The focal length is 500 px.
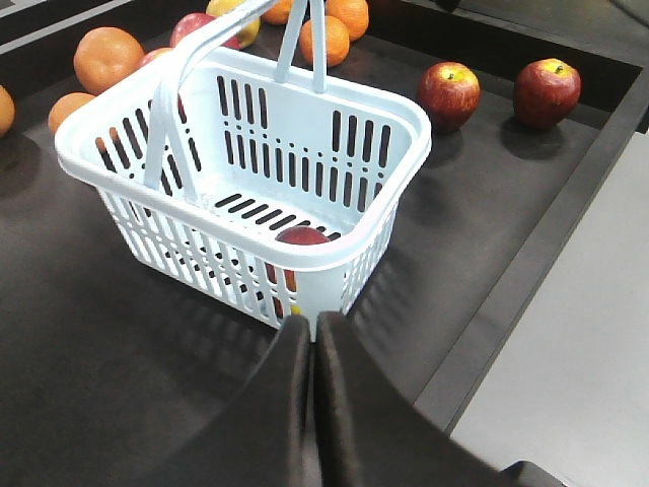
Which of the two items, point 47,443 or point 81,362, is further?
point 81,362

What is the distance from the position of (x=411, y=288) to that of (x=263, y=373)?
393 mm

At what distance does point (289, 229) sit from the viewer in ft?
1.387

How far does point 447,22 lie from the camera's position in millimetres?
733

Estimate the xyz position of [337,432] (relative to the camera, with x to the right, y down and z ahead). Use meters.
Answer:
(0.003, 0.031, 0.073)

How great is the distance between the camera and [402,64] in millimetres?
759

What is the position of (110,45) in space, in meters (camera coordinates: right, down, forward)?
(-0.267, -0.229, 0.646)

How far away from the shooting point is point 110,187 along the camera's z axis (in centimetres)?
36.1

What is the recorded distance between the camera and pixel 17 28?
2.529ft

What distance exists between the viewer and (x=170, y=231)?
1.313 feet

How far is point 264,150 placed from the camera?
1.772 feet

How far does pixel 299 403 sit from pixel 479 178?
535mm

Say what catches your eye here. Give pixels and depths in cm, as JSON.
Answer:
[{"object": "basket", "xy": [203, 218], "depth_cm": 32.7}, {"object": "apple", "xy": [302, 235], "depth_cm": 41.3}]

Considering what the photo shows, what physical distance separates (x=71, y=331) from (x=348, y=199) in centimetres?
29.1

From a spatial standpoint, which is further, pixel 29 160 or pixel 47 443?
pixel 29 160

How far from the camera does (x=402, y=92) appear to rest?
0.706m

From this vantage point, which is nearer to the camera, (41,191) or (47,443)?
(47,443)

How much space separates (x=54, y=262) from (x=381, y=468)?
51.7cm
